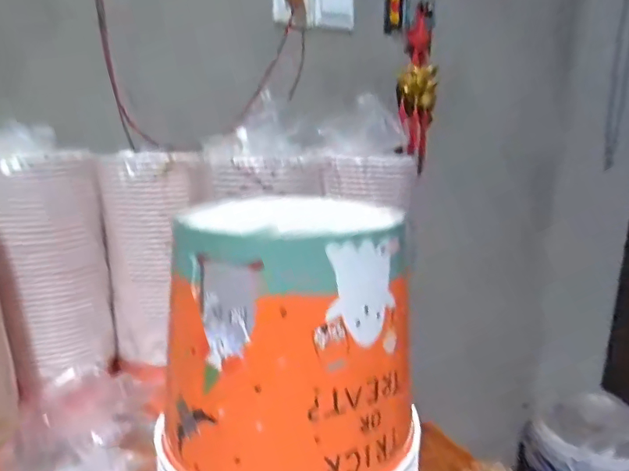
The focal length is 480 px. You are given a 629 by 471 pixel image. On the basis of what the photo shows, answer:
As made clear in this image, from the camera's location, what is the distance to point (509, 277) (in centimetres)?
147.0

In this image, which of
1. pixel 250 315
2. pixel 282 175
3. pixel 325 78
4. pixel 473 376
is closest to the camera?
pixel 250 315

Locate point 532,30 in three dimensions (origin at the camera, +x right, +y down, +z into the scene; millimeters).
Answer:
(519, -485, 1170)

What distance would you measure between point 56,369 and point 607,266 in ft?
4.675

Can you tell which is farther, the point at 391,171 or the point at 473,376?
the point at 473,376

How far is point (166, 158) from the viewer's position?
0.700 meters

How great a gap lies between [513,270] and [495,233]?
4.91 inches

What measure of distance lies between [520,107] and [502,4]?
269 mm

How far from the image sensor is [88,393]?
0.658m

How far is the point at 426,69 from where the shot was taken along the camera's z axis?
107.0cm

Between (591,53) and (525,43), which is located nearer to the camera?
(591,53)

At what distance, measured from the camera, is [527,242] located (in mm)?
1418

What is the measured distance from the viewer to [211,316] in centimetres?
23.3

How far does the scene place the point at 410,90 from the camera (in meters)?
1.052

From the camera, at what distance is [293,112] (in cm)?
97.7

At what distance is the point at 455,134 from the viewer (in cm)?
148.1

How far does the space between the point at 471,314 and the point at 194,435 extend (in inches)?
56.39

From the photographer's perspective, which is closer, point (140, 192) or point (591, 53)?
point (140, 192)

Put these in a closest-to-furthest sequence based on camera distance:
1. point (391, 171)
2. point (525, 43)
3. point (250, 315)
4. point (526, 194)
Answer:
point (250, 315) < point (391, 171) < point (525, 43) < point (526, 194)

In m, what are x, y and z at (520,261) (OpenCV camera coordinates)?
(0.618, 0.080, 1.442)

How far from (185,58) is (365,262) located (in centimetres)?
113.4

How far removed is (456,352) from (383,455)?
1450mm

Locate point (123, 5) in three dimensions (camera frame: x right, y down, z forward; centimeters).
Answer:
(-43.5, -52.4, 114.6)
